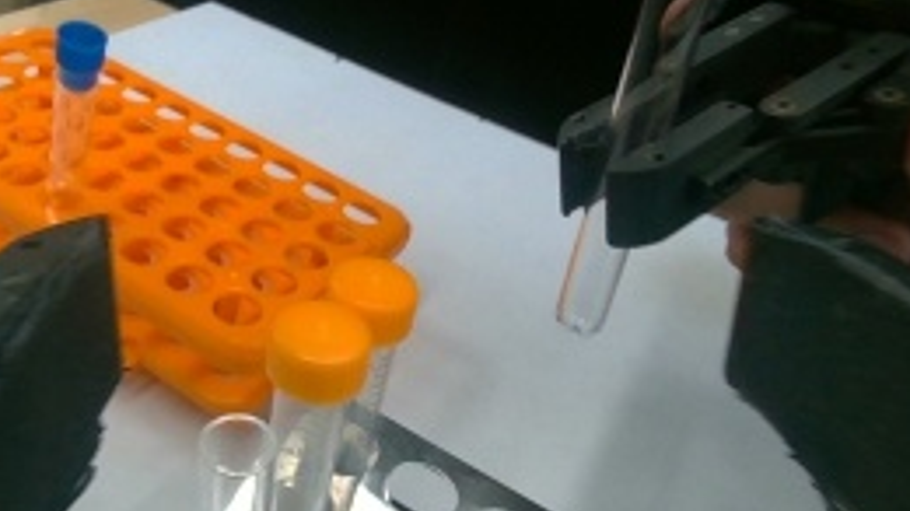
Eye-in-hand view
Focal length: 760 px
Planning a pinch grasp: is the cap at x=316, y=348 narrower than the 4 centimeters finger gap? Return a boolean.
True
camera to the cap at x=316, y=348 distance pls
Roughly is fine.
Estimated at 15 centimeters.
